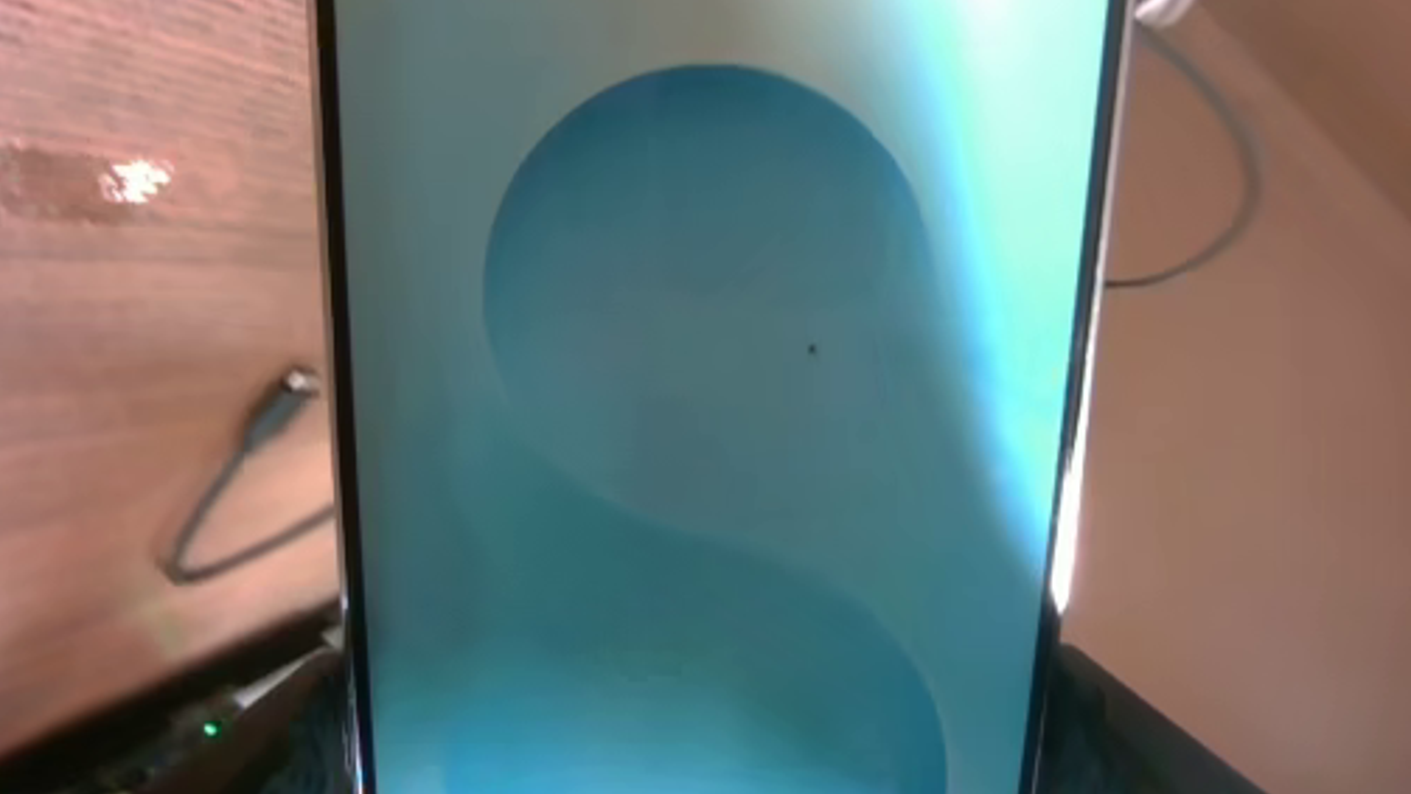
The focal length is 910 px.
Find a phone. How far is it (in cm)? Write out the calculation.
Position in the image: (722, 91)
Edges: (332, 373), (1084, 373)
Size in pixels = 1084 − 332 = 752 px
Real size ≈ 7.2 cm
Depth = focal length × real size ÷ size in pixels = 910 × 7.2 ÷ 752 = 8.7 cm
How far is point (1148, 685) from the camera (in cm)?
82.4
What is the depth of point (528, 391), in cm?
8.6
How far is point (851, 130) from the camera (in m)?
0.082
